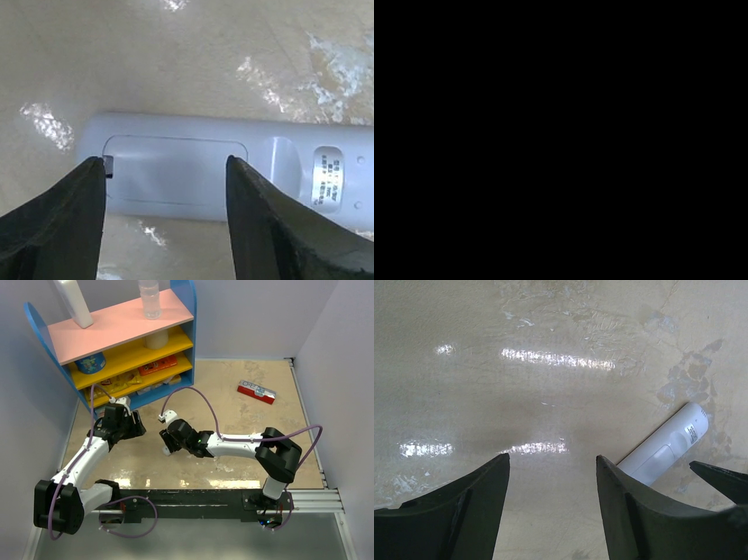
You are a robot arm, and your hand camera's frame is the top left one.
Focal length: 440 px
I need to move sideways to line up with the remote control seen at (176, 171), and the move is five millimetres to the right.
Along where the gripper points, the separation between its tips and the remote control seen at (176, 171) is nineteen millimetres.
